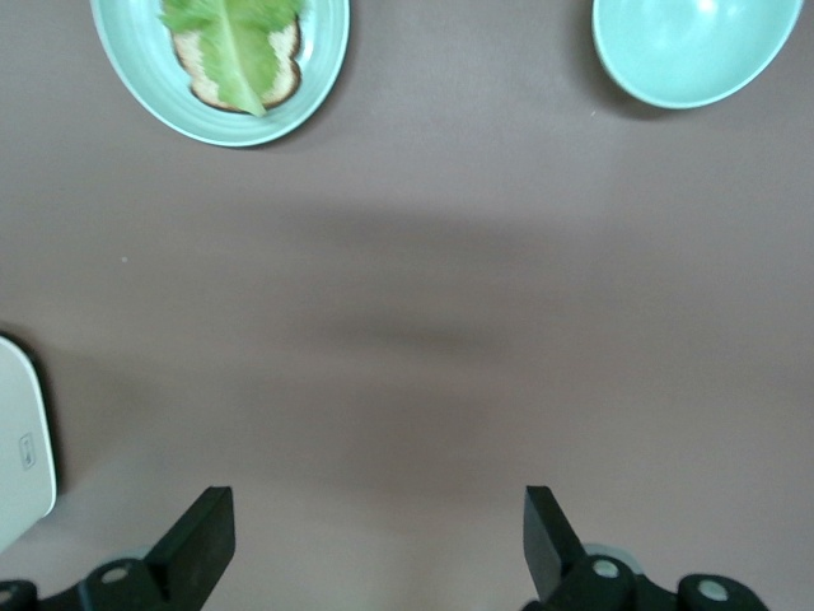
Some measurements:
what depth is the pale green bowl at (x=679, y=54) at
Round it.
approximately 37 centimeters

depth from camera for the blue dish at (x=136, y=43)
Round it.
approximately 39 centimeters

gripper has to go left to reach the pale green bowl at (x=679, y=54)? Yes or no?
no

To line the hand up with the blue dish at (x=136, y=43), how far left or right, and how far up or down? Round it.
21 centimeters left; 25 centimeters up

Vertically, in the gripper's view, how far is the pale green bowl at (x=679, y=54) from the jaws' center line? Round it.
24 centimeters up

